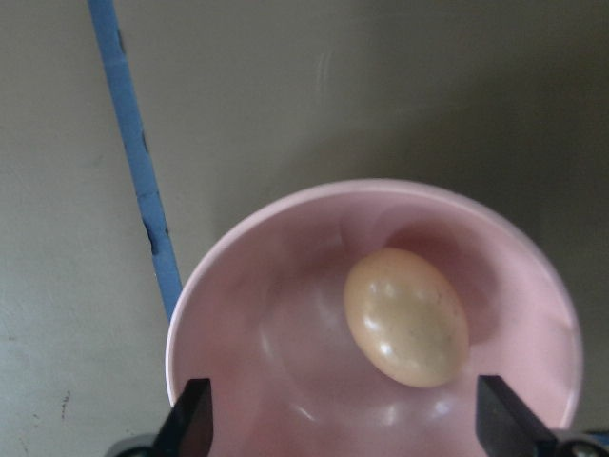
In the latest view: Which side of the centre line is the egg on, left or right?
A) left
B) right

B)

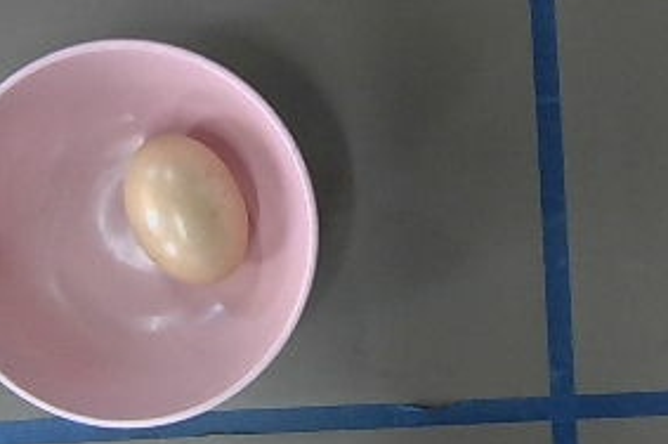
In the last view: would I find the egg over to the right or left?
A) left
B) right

A)

